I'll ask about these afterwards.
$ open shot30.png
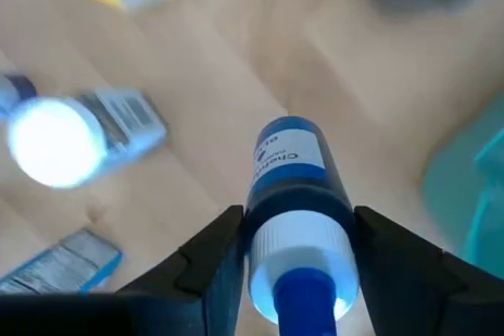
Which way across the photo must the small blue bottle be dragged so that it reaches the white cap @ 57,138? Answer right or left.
left
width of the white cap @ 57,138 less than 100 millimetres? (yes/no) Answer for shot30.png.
yes
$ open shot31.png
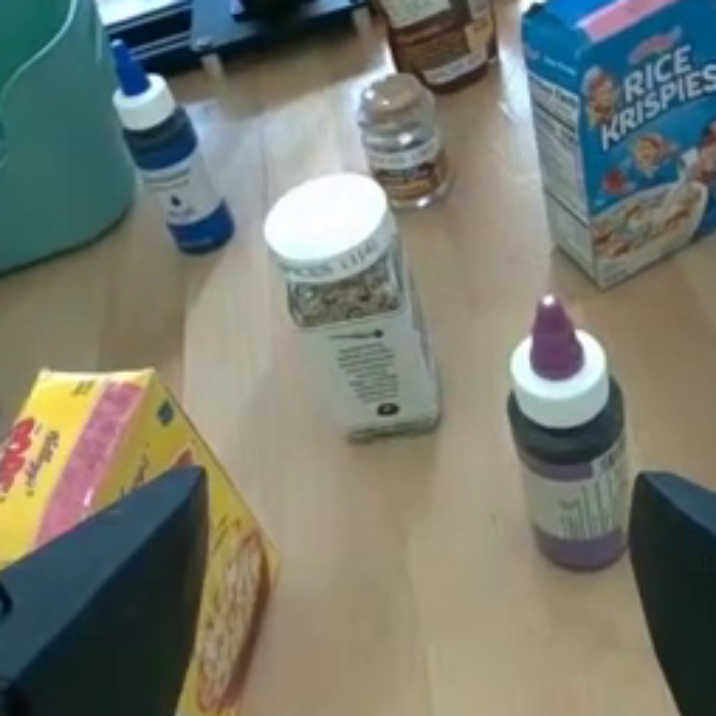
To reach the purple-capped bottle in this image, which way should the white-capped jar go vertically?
down
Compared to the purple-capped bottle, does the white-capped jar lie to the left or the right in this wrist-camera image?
left
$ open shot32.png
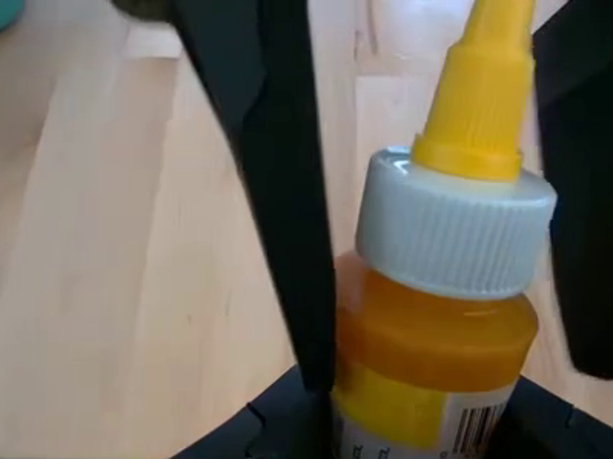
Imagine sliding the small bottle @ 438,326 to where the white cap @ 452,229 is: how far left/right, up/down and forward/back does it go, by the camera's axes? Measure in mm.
1 millimetre right, then 12 millimetres up, then 4 millimetres back
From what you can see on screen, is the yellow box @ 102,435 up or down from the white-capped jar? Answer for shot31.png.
down
